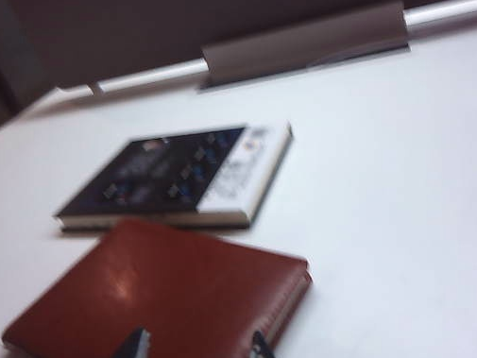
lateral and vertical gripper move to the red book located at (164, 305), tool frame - left 4.8 cm, then down 17.8 cm
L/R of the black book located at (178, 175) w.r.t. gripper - left
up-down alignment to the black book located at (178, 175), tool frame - down 18.4 cm
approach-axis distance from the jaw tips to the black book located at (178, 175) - 34.3 cm
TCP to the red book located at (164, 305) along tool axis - 15.6 cm
